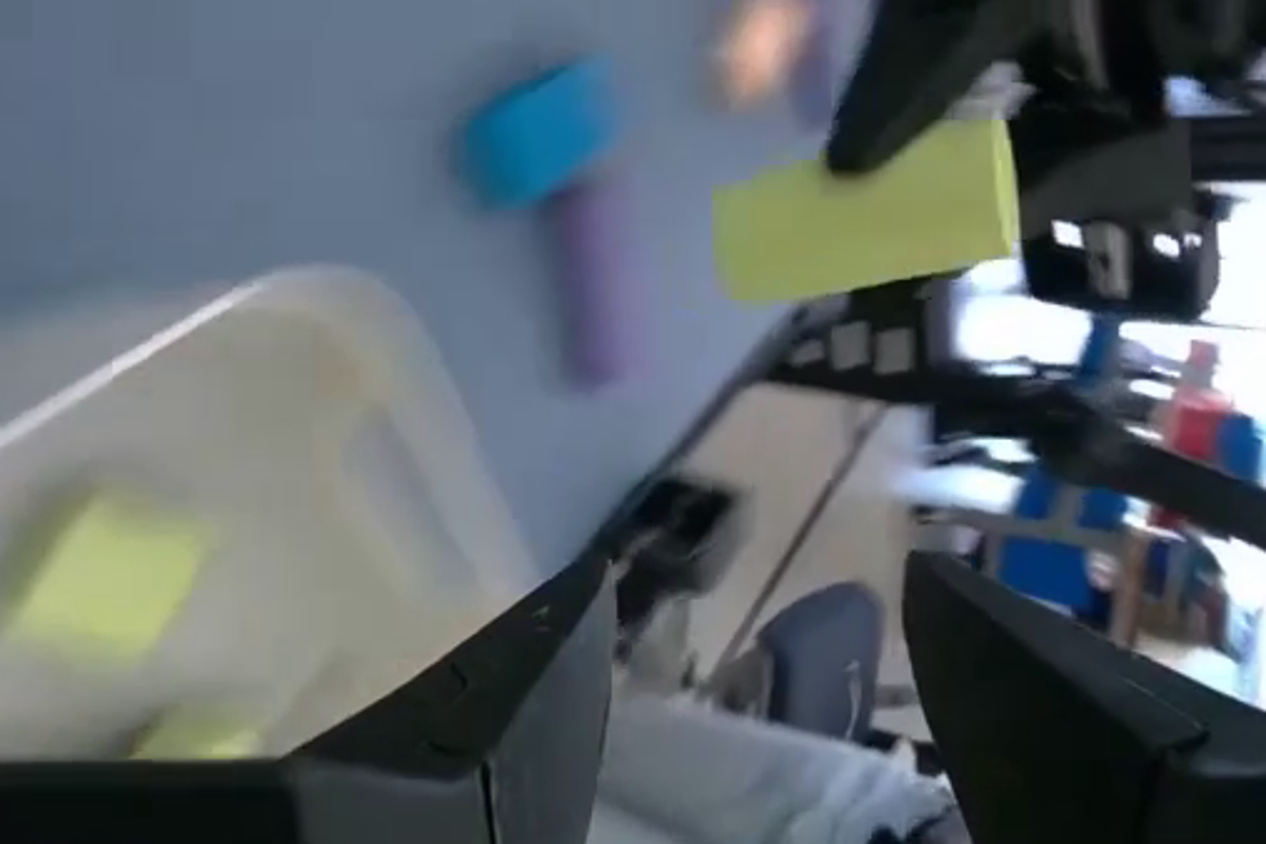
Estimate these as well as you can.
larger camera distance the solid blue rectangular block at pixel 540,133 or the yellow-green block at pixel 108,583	solid blue rectangular block
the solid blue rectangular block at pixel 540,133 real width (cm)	3.2
